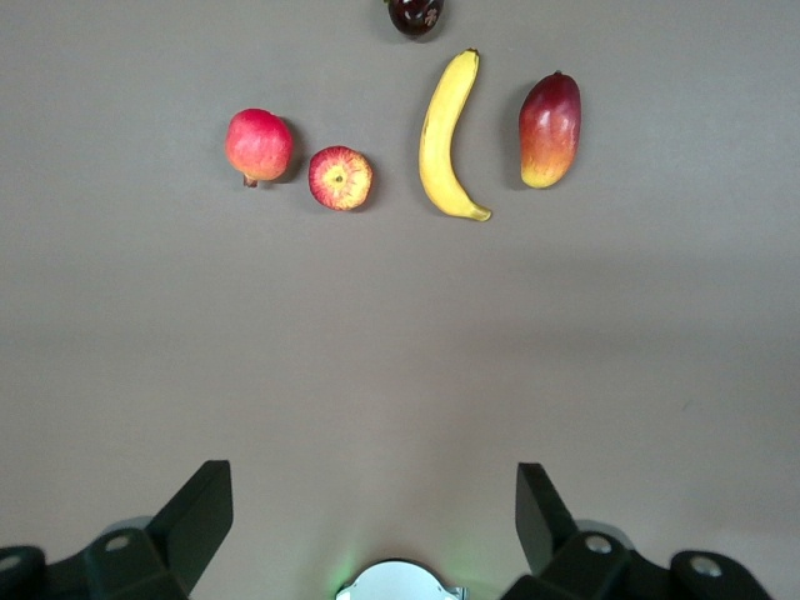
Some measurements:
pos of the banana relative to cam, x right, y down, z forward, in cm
(4.9, -13.2, 56.8)
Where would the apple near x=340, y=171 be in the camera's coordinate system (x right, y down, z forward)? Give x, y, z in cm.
(-7.1, -15.0, 54.3)
